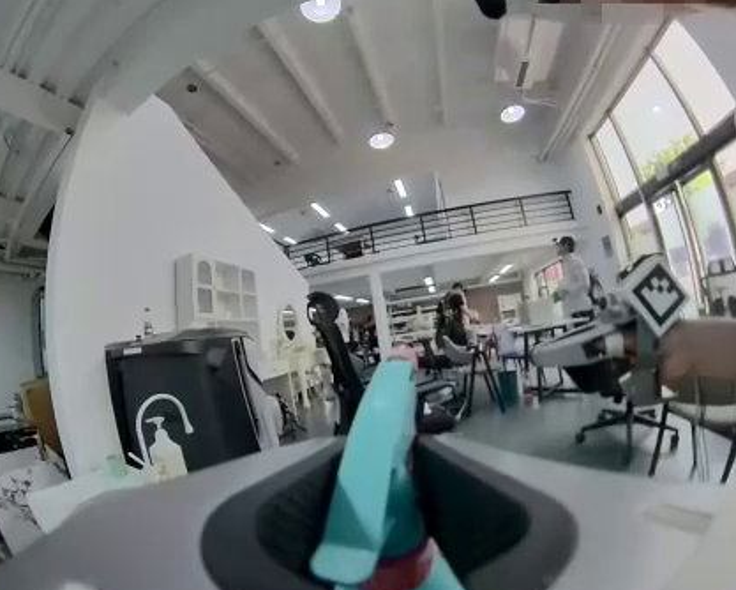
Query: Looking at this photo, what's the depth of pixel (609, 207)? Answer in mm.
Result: 4358mm
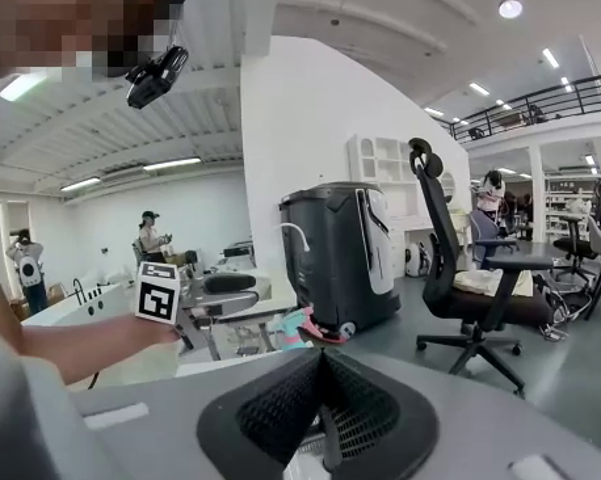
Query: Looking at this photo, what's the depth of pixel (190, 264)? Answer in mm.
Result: 4562mm
